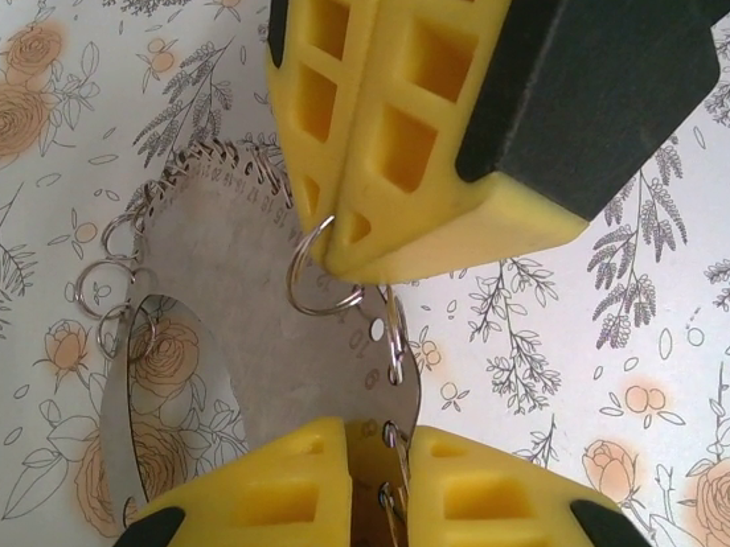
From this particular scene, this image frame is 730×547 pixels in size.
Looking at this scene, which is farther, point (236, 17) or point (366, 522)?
point (236, 17)

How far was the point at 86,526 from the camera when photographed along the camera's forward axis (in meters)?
0.17

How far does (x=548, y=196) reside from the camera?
6.7 cm

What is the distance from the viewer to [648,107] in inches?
2.80

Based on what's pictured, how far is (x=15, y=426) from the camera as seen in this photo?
0.19m

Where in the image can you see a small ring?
[295,278]

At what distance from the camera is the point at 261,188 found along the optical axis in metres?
0.14

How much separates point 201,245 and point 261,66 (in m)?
0.11

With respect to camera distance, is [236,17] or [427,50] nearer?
[427,50]

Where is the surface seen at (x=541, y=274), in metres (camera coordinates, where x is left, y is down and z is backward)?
(-0.066, 0.000, -0.193)

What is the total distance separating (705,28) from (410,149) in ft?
0.14

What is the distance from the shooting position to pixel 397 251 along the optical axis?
0.239 ft

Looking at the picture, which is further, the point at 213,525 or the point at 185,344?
the point at 185,344

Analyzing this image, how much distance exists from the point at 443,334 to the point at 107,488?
5.06 inches

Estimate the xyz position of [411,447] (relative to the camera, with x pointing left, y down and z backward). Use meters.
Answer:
(-0.007, 0.027, -0.080)

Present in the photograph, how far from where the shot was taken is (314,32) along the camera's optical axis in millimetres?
77

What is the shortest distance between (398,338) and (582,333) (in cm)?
11.8

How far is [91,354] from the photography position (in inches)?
7.67
